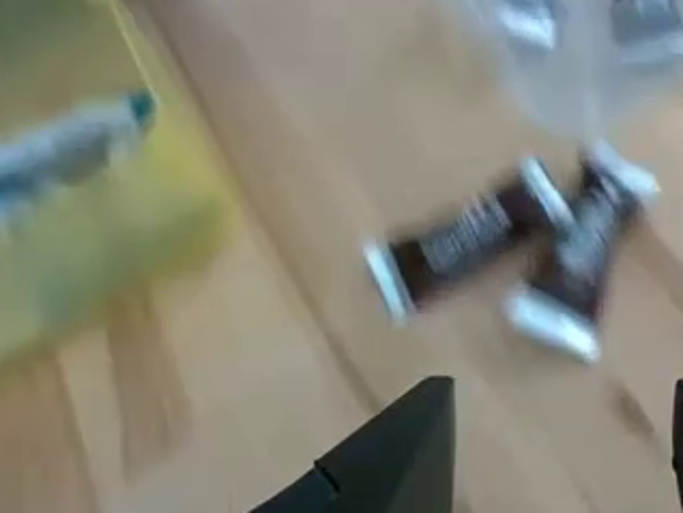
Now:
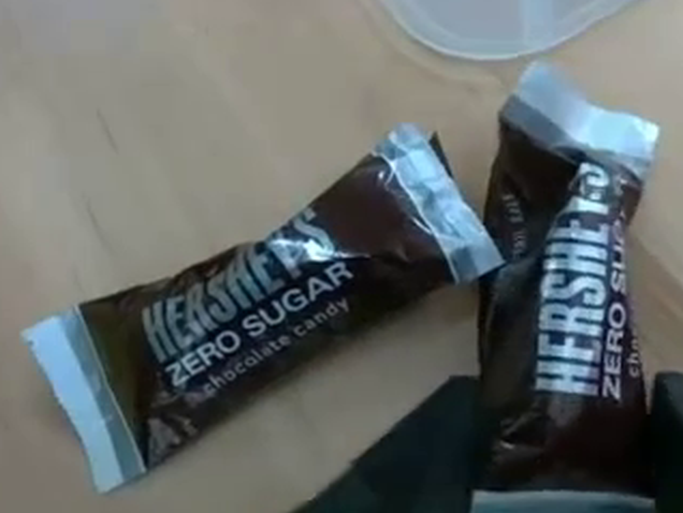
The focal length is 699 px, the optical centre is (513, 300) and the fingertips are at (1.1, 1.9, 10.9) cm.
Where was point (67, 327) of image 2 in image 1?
[382, 253]
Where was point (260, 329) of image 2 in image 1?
[474, 248]
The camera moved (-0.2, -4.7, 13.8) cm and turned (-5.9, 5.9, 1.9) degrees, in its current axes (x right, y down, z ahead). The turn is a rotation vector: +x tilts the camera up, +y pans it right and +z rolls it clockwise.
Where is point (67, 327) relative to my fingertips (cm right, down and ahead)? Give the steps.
Match in image 1: (382, 253)
Lens distortion: small
With the camera's turn undone = (382, 253) rotated by (5.9, -5.9, -1.9) degrees = (301, 184)
Disparity in x = 301 - 67 = 234 px
Pixels from centre = 301 - 513 = -212 px
Depth = (focal length × move right - pixels from centre × move ahead) / disparity = (699 × (-0.2) - (-212) × 13.8) / 234 = (-139.8 - (-2925.6)) / 234 = 2785.8 / 234 = 11.9 cm
Right of the camera = (x - centre x) × depth / focal length = (67 - 513) × 11.9 / 699 = -7.6 cm
Down from the camera = (y - centre y) × depth / focal length = (327 - 300) × 11.9 / 699 = 0.5 cm
Offset = (right, down, depth) - fingertips = (-7.6, 0.5, 11.9) - (1.1, 1.9, 10.9) = (-8.7, -1.4, 1.0) cm
Between the fingers? no
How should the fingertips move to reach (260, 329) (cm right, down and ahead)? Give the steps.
Match in image 1: (474, 248)
Lens distortion: small
With the camera's turn undone = (474, 248) rotated by (5.9, -5.9, -1.9) degrees = (397, 176)
Disparity in y = 176 - 329 = -153 px
Pixels from centre = 176 - 300 = -124 px
Depth = (focal length × move down - pixels from centre × move ahead) / disparity = (699 × (-4.7) - (-124) × 13.8) / (-153) = (-3285.3 - (-1711.2)) / (-153) = -1574.1 / (-153) = 10.3 cm
Right of the camera = (x - centre x) × depth / focal length = (260 - 513) × 10.3 / 699 = -3.7 cm
Down from the camera = (y - centre y) × depth / focal length = (329 - 300) × 10.3 / 699 = 0.4 cm
Offset = (right, down, depth) - fingertips = (-3.7, 0.4, 10.3) - (1.1, 1.9, 10.9) = (-4.8, -1.5, -0.6) cm
Between the fingers? maybe
